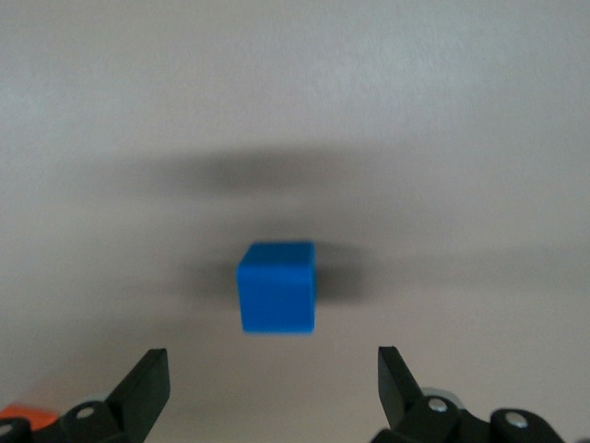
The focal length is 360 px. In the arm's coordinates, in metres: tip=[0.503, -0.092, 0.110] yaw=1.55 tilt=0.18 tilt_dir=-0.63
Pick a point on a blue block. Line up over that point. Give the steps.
Blue block: pixel (275, 276)
Where the gripper would land: (290, 289)
Offset right in the picture ≈ -0.009 m
Offset up in the picture ≈ 0.008 m
Picture right, in the arm's axes = (cos(yaw), sin(yaw)) = (cos(1.55), sin(1.55)) = (0.021, 1.000)
Picture up, in the arm's axes = (-sin(yaw), cos(yaw)) = (-1.000, 0.021)
Move = offset right × picture right + offset up × picture up = -0.009 × (0.021, 1.000) + 0.008 × (-1.000, 0.021) = (-0.008, -0.009) m
Goal = tip + move = (0.503, -0.092) + (-0.008, -0.009) = (0.495, -0.101) m
Length of the move = √((-0.008)² + (-0.009)²) = 0.012 m
Already lined up (within 0.02 m)? 0.012 < 0.02, so yes
